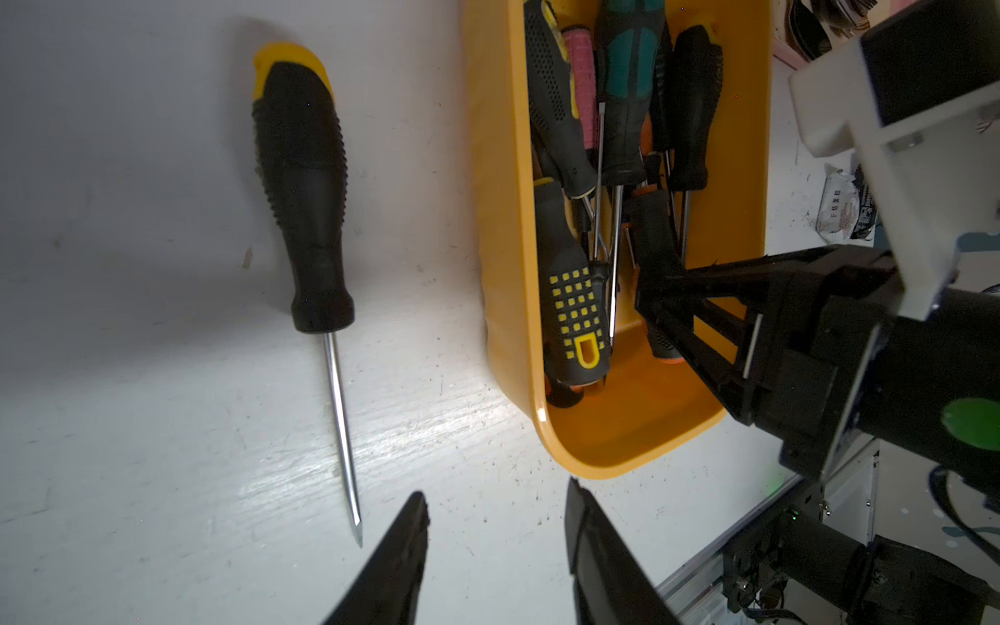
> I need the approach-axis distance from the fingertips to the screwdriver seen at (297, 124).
6.9 cm
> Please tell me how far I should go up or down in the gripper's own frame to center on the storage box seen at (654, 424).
5.0 cm down
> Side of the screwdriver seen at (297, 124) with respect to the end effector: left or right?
left
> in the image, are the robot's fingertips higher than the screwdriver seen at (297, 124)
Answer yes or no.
no
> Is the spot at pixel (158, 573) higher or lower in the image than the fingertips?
lower
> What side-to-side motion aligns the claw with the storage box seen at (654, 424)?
8.4 cm to the right
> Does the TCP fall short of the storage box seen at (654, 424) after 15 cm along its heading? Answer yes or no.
no
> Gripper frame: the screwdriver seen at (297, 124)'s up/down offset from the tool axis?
8.6 cm up
